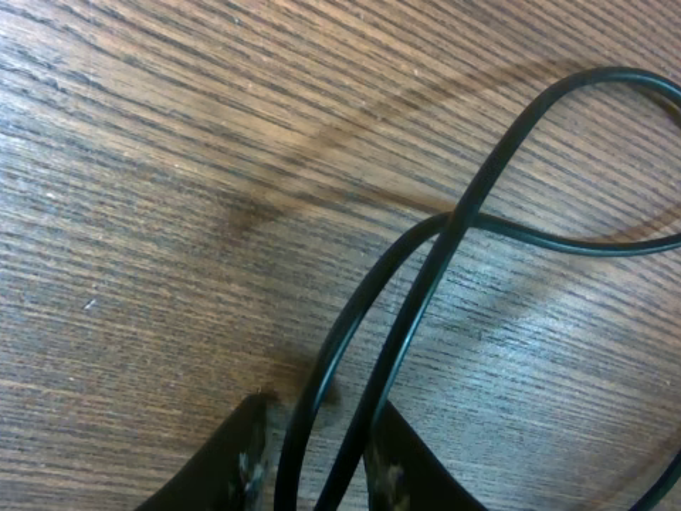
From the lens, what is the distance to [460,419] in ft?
0.38

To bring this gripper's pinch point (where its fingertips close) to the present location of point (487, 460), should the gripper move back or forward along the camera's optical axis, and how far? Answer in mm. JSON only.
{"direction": "forward", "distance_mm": 26}

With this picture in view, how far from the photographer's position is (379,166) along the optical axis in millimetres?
98

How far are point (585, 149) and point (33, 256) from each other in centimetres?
12.4

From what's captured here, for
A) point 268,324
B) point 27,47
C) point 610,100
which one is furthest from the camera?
point 610,100

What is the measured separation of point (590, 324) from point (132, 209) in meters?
0.12

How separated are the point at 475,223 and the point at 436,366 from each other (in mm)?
35

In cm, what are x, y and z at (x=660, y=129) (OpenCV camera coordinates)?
(8.4, -3.3, 12.4)

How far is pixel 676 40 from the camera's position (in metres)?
0.12

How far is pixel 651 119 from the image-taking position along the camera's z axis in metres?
0.12

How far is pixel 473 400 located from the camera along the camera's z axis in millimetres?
116

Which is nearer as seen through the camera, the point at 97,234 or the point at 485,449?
the point at 97,234

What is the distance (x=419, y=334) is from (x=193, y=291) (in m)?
0.05

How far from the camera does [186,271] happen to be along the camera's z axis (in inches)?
3.44

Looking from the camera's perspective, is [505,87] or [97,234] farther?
[505,87]

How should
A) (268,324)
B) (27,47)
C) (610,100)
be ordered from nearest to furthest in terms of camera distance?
(27,47)
(268,324)
(610,100)

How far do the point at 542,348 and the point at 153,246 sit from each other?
0.10 m

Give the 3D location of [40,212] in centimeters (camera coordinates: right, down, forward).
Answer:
(-5.2, -0.8, 7.7)

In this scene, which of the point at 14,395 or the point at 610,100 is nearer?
the point at 14,395

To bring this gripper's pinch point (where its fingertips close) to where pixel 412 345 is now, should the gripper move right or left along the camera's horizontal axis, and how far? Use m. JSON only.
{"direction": "right", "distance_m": 0.022}

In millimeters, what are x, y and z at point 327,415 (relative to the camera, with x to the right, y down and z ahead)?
(-3, 36, 103)

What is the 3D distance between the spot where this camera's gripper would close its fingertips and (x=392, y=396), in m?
0.02

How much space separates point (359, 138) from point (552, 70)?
51mm

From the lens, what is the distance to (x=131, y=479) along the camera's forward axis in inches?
3.54

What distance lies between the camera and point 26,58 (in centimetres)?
7.3

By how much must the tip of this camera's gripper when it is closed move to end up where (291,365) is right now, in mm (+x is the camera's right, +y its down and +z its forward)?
(-5, -10, 3)

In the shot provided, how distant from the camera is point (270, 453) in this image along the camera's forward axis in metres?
0.10
